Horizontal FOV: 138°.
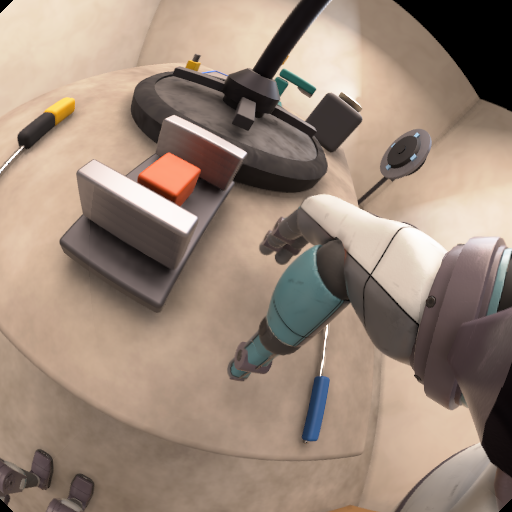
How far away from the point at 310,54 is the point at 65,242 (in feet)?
9.219

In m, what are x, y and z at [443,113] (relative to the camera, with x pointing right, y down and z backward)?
(2.363, -1.796, -1.482)

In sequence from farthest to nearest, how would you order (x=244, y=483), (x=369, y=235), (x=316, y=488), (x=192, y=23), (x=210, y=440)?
(x=192, y=23), (x=316, y=488), (x=244, y=483), (x=210, y=440), (x=369, y=235)

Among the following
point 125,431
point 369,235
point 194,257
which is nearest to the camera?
point 369,235

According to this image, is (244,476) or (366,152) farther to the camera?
(366,152)

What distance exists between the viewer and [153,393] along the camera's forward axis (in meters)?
0.157

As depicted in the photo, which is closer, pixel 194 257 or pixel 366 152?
pixel 194 257

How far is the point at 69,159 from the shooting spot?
21.9 centimetres

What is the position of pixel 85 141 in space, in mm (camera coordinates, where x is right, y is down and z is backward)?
(-298, -200, -248)

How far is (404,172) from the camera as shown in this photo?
4.199ft

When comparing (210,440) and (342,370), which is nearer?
(210,440)

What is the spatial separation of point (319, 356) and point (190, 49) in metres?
3.292

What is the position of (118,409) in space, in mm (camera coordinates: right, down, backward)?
(-127, 142, -131)

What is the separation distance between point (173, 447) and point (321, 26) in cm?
359.9

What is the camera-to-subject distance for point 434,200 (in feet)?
5.429

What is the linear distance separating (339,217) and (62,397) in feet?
3.676

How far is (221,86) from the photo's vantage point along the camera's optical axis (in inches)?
16.05

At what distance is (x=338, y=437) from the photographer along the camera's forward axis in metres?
0.209

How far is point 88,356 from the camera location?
5.56 inches

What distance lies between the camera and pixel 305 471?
0.750 meters

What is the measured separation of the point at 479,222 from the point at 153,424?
7.329 ft

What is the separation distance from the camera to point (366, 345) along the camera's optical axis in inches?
12.81

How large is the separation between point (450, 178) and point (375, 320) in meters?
2.630
